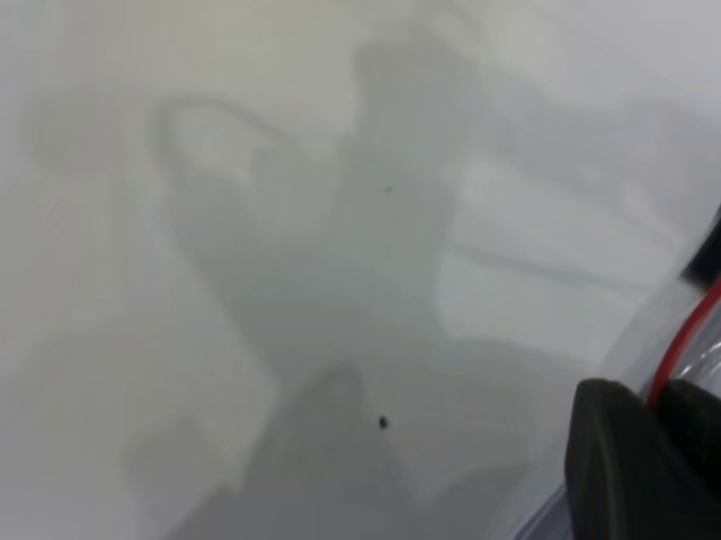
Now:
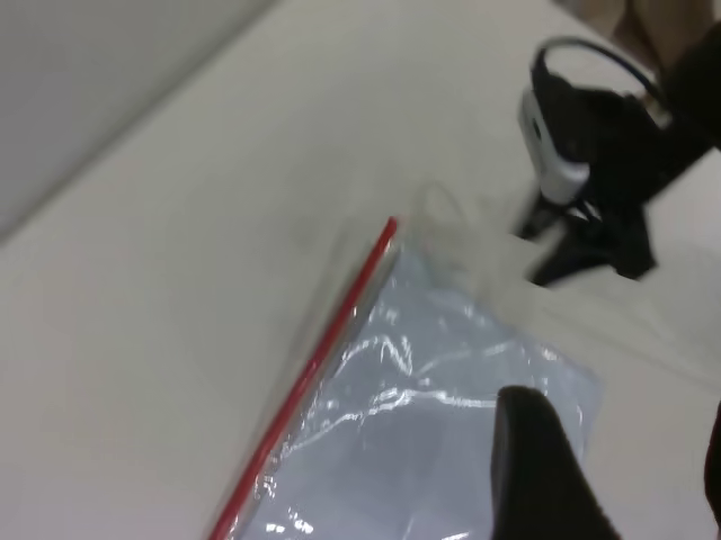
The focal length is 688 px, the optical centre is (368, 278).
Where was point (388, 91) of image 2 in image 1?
out of view
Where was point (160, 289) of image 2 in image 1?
out of view
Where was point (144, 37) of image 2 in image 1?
out of view
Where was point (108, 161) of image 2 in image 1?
out of view
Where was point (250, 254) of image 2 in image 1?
out of view
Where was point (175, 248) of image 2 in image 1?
out of view
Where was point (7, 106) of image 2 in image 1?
out of view
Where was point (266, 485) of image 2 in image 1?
out of view
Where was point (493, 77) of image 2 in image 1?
out of view
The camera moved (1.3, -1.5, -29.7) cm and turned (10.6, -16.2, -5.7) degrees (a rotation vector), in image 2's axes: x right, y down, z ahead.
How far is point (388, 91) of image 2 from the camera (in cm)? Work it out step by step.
In image 1: out of view, so can't triangulate
Estimated depth ≈ 67.8 cm
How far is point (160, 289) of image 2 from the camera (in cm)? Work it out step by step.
In image 1: out of view, so can't triangulate
Estimated depth ≈ 51.6 cm
